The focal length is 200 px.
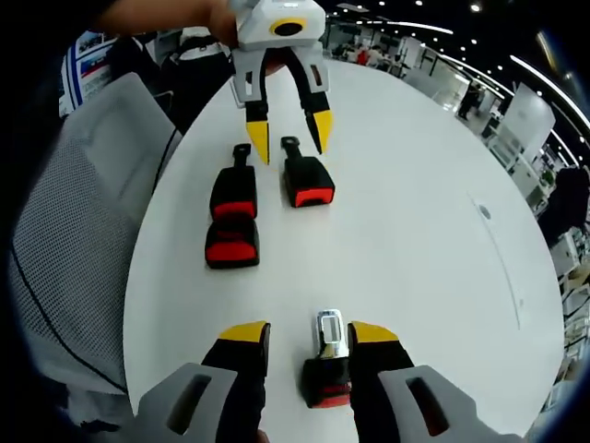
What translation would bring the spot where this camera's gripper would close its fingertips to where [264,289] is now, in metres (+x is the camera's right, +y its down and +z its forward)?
(-0.039, -0.004, 0.054)

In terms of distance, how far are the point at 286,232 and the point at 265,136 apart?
10.5cm

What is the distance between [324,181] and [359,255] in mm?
93

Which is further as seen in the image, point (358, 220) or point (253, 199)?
point (358, 220)

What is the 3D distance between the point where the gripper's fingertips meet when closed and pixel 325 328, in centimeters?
4.2

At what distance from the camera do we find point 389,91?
673mm

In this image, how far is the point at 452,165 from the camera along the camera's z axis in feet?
1.20

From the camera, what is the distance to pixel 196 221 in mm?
213

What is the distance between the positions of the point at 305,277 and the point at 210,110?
460 millimetres

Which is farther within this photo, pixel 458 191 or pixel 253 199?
pixel 458 191

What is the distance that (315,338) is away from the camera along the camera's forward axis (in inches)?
6.22

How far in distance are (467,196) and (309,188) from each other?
0.37 metres

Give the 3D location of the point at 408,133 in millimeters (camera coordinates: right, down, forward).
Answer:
(282, -251, 413)

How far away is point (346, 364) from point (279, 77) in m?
0.83

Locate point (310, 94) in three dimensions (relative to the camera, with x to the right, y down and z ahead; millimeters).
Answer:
(10, -142, 172)

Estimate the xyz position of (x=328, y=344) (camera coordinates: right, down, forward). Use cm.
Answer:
(2.3, 9.7, 14.4)

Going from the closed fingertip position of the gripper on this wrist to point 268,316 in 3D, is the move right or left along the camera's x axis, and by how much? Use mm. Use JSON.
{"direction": "left", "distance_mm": 34}

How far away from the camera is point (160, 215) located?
0.21m

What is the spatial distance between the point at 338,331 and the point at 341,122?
0.41 metres

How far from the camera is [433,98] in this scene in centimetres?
98.3

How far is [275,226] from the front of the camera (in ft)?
0.72

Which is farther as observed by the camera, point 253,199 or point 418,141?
point 418,141

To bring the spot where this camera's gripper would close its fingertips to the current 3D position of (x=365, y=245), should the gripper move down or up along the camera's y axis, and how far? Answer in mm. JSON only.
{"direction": "up", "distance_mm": 43}

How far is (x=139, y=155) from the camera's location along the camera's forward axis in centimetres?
23.3

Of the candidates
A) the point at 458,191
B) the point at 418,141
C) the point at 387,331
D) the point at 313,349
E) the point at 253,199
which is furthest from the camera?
the point at 418,141

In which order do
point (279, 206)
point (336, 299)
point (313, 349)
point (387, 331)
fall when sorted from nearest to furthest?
1. point (387, 331)
2. point (313, 349)
3. point (336, 299)
4. point (279, 206)

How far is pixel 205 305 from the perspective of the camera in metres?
0.16
